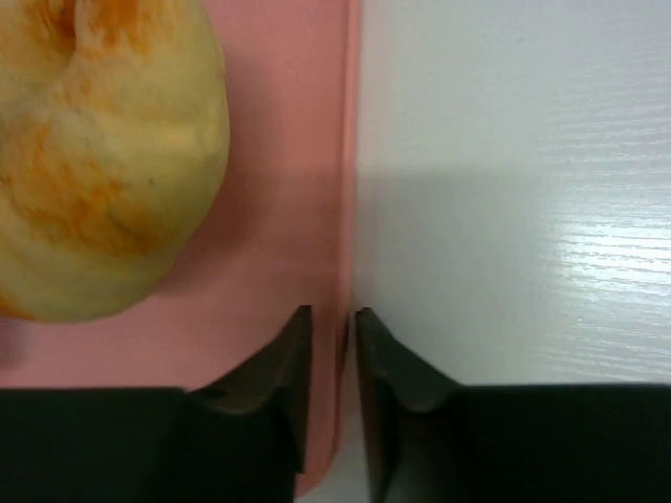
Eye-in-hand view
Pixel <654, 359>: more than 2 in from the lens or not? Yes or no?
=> Yes
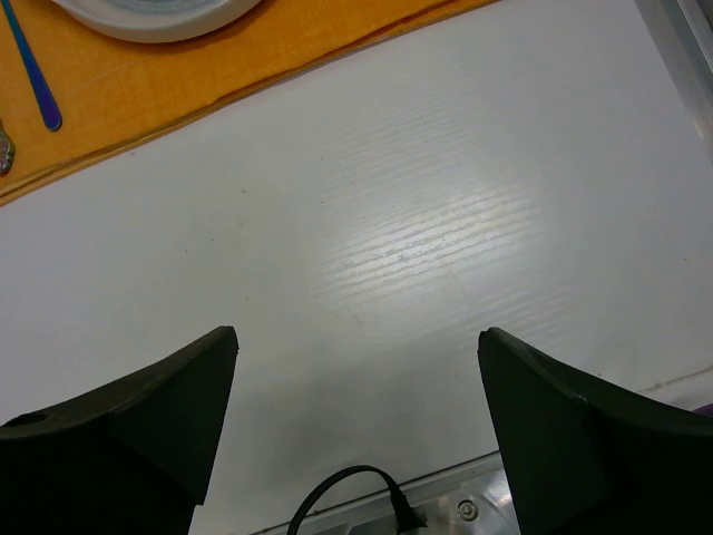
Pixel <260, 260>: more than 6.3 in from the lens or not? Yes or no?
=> Yes
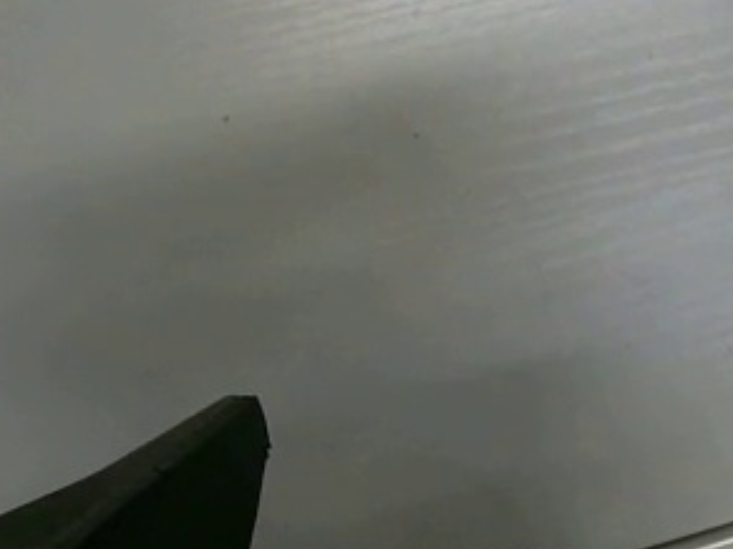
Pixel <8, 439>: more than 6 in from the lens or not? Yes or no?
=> Yes
